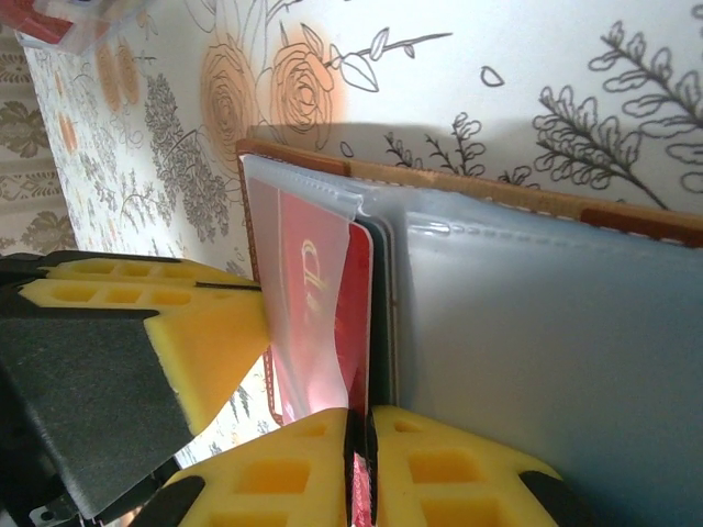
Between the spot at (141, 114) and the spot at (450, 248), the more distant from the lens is the spot at (141, 114).
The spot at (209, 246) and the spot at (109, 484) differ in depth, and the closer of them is the spot at (109, 484).
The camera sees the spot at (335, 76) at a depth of 9.1 cm.
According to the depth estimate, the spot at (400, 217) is 7.5 cm from the camera.
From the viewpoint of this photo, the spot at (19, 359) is 9.4 cm away.
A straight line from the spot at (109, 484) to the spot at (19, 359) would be 4.1 cm long.
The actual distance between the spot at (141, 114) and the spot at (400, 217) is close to 18.1 cm.
